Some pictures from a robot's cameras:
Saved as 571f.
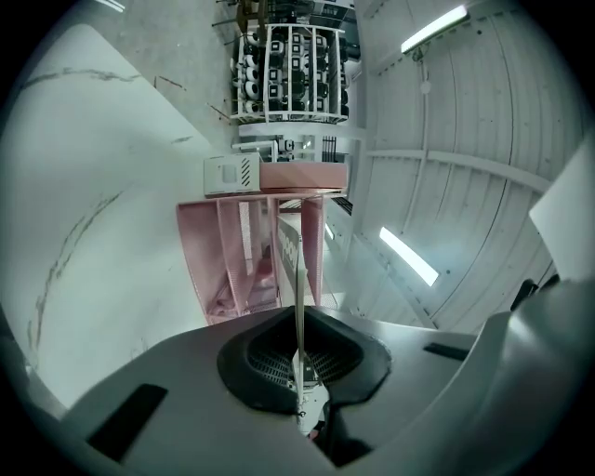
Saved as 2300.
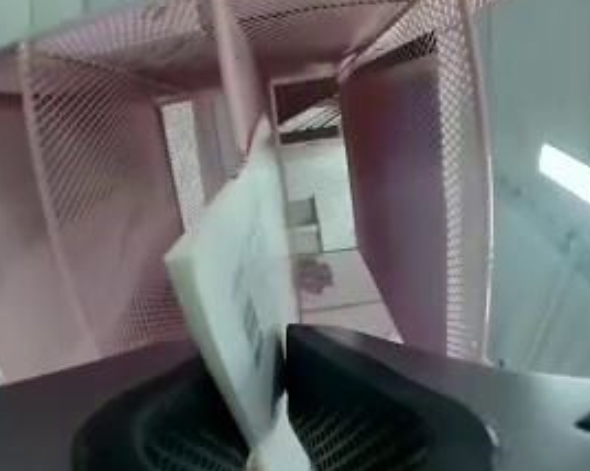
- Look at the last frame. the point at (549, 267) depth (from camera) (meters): 2.51
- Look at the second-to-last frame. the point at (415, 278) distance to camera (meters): 1.82
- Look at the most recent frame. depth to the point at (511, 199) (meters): 2.82
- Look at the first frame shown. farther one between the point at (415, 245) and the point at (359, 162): point at (359, 162)
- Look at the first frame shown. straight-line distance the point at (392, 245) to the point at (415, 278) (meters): 0.72
